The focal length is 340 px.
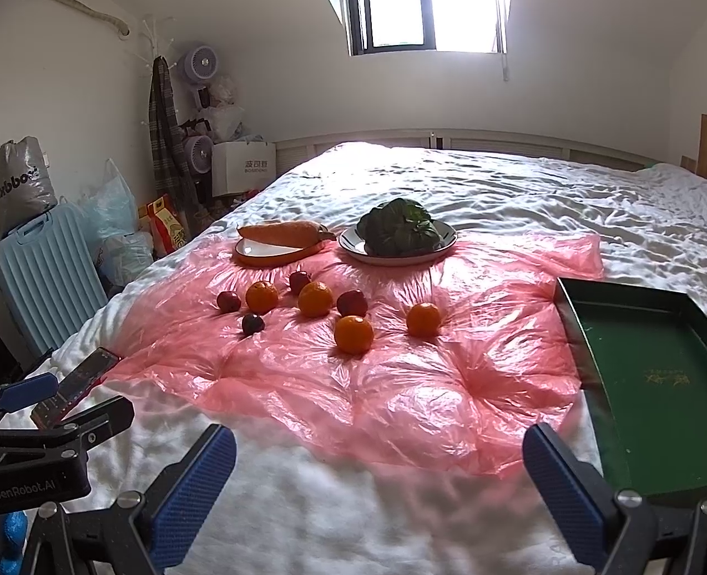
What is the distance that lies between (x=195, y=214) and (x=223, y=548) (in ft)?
6.91

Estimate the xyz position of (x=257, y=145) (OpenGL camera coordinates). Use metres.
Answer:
(-0.635, 0.942, -2.057)

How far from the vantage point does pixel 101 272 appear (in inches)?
53.63

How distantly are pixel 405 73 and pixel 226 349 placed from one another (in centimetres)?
204.3

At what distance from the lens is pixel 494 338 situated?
303 mm

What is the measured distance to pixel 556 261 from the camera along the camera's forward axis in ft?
1.42

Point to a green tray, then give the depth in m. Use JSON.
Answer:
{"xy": [667, 388], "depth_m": 0.218}

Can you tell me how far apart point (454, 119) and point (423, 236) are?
5.702 ft

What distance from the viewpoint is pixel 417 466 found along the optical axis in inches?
7.84

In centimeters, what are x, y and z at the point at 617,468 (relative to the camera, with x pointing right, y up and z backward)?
(17.6, -11.6, -15.3)

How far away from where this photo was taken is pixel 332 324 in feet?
1.26

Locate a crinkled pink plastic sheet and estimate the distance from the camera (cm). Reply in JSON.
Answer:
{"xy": [417, 399], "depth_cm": 24.3}

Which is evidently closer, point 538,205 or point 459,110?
point 538,205

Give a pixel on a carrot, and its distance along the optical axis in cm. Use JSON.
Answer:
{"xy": [284, 232], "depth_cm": 58.7}

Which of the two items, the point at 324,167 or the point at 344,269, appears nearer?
the point at 344,269

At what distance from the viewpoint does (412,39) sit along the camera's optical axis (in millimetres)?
1772

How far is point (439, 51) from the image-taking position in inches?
65.19

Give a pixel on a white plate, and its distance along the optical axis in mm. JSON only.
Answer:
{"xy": [398, 259], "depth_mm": 483}

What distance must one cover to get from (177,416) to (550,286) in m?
0.45

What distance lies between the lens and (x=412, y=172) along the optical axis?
1068mm

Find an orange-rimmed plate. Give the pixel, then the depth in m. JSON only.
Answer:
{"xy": [273, 257], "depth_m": 0.547}
